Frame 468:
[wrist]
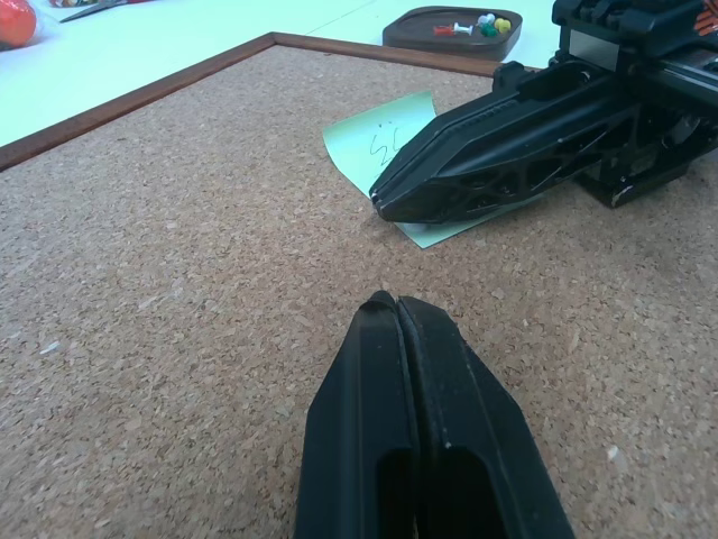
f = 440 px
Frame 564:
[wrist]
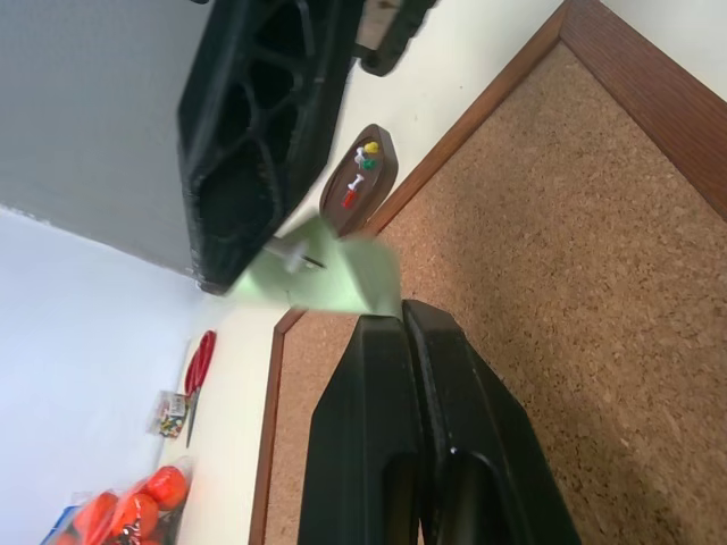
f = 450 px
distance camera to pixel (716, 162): 0.117 m
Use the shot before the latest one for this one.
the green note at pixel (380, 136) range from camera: 0.177 m
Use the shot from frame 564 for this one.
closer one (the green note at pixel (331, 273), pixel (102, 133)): The green note at pixel (331, 273)
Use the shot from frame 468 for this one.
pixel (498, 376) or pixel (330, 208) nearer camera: Pixel (498, 376)
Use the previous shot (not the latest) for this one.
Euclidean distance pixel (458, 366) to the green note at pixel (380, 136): 0.126 m
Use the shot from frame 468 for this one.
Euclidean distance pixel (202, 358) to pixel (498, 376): 0.071 m
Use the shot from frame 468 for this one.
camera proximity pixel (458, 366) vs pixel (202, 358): Pixel (458, 366)
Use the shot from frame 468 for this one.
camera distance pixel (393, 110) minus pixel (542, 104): 0.058 m
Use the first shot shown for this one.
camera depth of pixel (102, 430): 0.096 m
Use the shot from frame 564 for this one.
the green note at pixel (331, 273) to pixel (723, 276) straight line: 0.093 m
